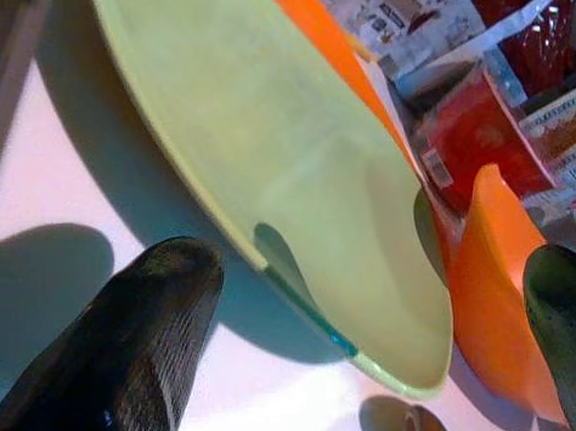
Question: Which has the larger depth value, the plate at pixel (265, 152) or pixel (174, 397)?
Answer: the plate at pixel (265, 152)

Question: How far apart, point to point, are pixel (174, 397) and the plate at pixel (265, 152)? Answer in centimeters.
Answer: 15.3 centimeters

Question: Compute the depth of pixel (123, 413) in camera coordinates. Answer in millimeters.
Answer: 61 millimeters

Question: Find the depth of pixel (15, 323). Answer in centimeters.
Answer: 11.3 centimeters

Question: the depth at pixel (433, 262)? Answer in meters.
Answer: 0.262 meters

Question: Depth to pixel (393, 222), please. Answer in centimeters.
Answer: 26.7 centimeters

